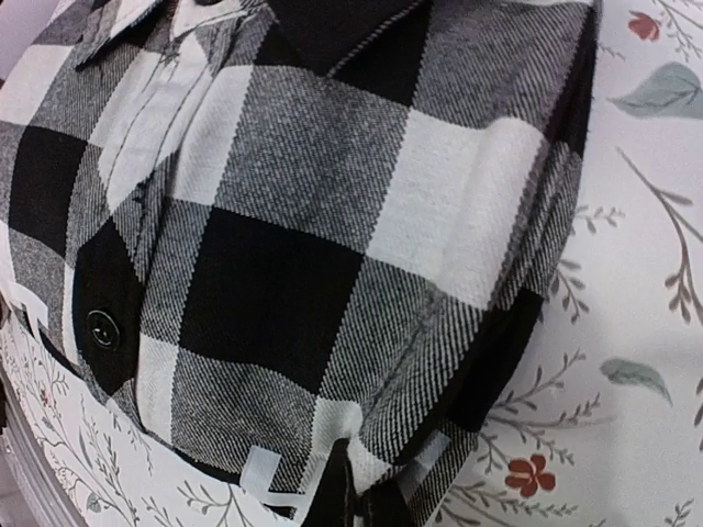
Which way and how far, horizontally and vertically, to line the fingers up with the folded hem at pixel 288,479, in inches? Tell me briefly.
Answer:
The move is 0.8 inches left and 0.6 inches down.
